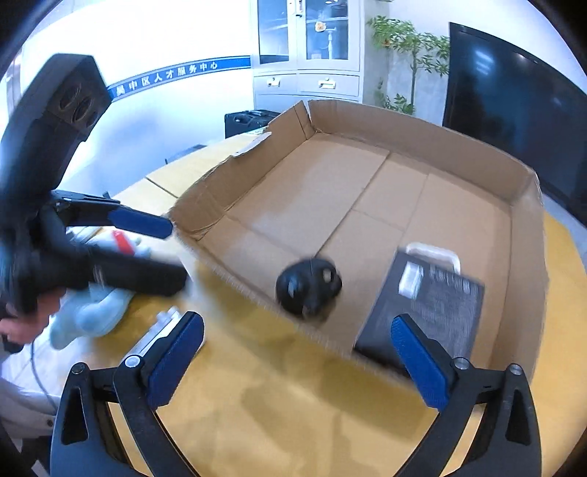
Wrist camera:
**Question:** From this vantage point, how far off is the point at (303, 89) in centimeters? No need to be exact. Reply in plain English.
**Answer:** 111 centimetres.

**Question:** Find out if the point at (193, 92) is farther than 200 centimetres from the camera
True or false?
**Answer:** False

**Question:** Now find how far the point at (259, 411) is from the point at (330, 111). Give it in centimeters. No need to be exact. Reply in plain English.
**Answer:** It comes to 49 centimetres.

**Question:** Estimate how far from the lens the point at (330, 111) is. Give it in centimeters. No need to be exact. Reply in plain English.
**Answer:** Its depth is about 38 centimetres.

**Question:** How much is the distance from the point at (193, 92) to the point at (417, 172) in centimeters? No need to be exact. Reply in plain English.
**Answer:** Around 145 centimetres.

